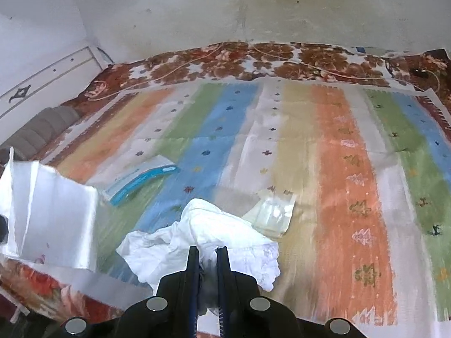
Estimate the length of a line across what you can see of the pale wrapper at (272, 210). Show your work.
Actual span ≈ 6.2 cm
Edges: (258, 200), (290, 223)
Span in pixels = √((290 - 258)² + (223 - 200)²) = 39 px
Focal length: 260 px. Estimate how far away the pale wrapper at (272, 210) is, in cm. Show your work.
Distance from the camera = focal length · actual span / span in pixels = 260 · 6.2 / 39 = 41.3 cm
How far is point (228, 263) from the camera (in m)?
0.105
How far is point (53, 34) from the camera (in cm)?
109.5
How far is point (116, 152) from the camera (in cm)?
70.3
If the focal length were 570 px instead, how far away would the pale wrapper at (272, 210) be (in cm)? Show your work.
Distance from the camera = focal length · actual span / span in pixels = 570 · 6.2 / 39 = 90.6 cm
